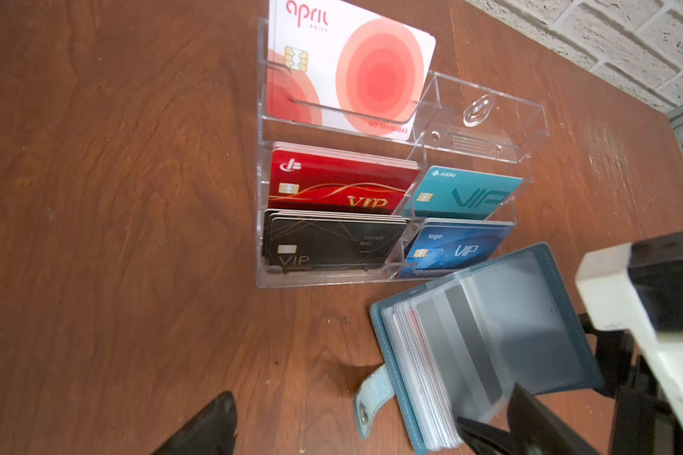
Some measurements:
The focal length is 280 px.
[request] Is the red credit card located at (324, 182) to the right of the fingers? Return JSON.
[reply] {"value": false}
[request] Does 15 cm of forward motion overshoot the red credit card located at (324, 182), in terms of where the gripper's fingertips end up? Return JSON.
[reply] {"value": true}
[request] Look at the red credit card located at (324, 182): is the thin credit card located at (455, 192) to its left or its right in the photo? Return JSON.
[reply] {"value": "right"}
